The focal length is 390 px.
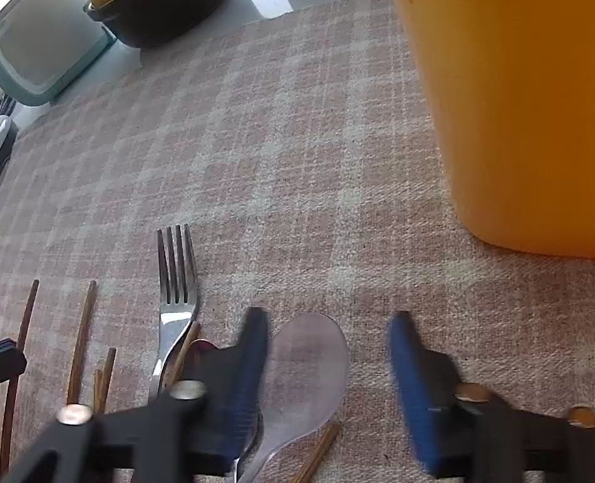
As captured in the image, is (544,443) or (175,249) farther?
(175,249)

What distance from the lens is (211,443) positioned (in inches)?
2.59

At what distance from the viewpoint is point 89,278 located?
0.224 metres

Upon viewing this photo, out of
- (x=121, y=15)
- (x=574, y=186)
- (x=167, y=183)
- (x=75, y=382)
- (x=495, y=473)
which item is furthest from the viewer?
(x=121, y=15)

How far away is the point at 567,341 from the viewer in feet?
0.366

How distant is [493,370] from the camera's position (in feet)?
0.393

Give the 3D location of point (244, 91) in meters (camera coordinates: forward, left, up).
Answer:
(0.246, 0.037, 0.101)

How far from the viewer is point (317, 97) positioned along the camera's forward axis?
0.215 meters

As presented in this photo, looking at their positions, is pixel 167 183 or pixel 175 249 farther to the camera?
pixel 167 183

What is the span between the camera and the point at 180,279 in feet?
0.621

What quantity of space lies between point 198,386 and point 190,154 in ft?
0.610

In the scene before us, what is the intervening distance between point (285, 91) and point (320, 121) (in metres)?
0.042

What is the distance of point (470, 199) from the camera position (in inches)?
4.78

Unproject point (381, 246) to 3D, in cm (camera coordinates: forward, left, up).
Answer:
(15.9, -3.5, -0.2)

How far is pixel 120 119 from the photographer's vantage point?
300mm

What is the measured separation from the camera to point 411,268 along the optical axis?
150 millimetres

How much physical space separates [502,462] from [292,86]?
0.226 metres

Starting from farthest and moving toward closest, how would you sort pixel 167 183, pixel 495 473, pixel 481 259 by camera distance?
pixel 167 183 > pixel 481 259 > pixel 495 473

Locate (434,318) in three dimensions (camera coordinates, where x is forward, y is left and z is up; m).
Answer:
(0.137, -0.051, -0.030)

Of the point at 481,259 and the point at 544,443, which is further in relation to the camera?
the point at 481,259

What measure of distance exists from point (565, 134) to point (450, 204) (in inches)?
3.52

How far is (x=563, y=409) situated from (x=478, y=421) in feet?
0.237

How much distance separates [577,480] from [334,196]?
15.3cm
